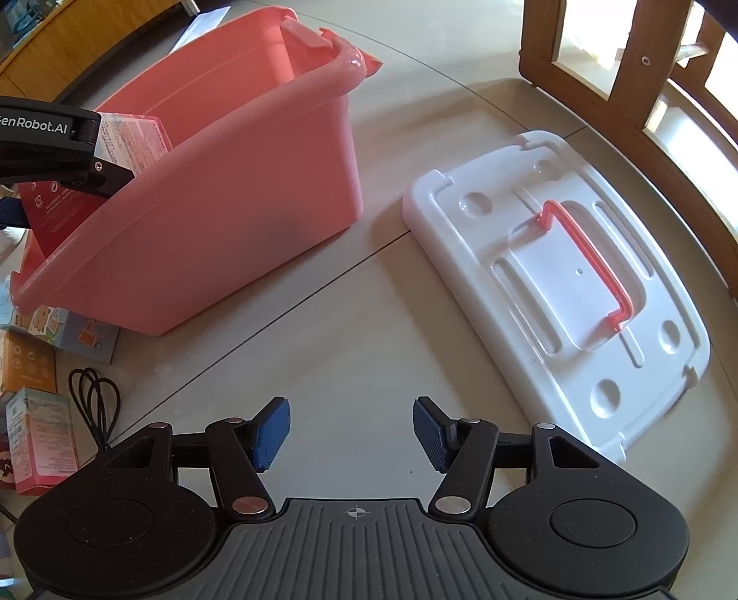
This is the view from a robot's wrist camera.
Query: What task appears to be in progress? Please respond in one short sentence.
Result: A box appears to be being placed into or taken out of a storage container by a gripper.
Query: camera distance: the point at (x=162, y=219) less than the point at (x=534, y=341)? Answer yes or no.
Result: yes
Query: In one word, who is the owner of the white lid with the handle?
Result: Unknown
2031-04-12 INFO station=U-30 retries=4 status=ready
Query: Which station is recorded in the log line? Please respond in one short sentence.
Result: The recorded station is U-30.
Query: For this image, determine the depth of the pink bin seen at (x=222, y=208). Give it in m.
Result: around 0.188 m
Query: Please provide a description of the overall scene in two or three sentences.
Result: A pink plastic container stands open on a pale tiled floor, with a white lid bearing a pink handle lying separately to its right. Several small boxes and a coiled black cable are on the left, and a wooden frame is visible at the upper right. Black gripper parts, some with blue tips, are visible at the bottom and left edges.
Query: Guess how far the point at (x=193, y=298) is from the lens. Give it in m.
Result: around 0.261 m
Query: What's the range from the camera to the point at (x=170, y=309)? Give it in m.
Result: around 0.257 m
